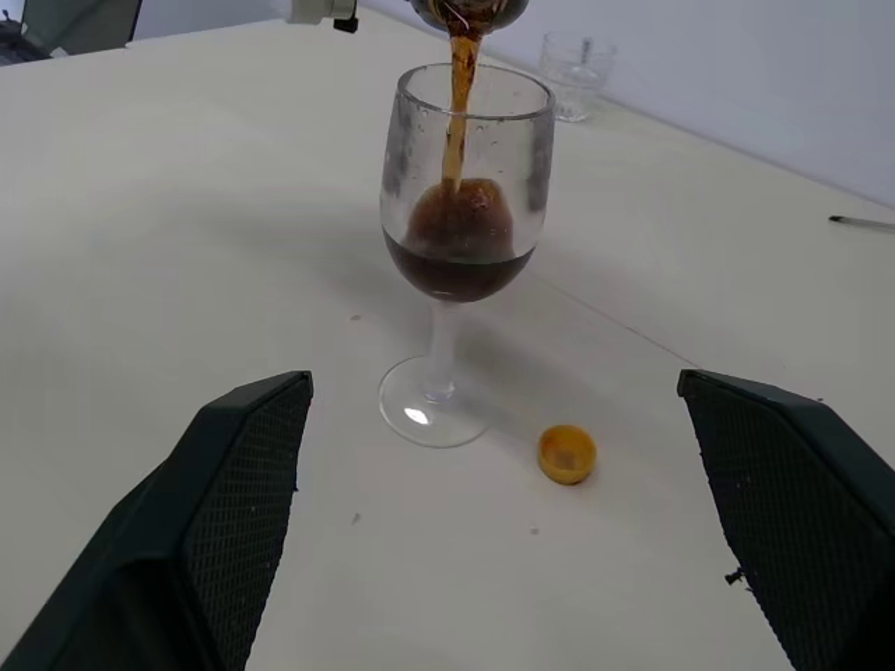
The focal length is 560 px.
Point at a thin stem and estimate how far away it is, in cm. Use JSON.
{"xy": [439, 387], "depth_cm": 31.5}
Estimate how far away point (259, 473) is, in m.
0.08
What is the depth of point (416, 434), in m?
0.30
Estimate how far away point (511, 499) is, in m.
0.28
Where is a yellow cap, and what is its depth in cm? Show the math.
Location: (567, 450)
Edge pixels: (567, 425), (567, 484)
Size in pixels = 484 - 425 = 59 px
Physical size: about 3.2 cm
Depth = focal length * physical size / size in pixels = 560 * 3.2 / 59 = 30.4 cm
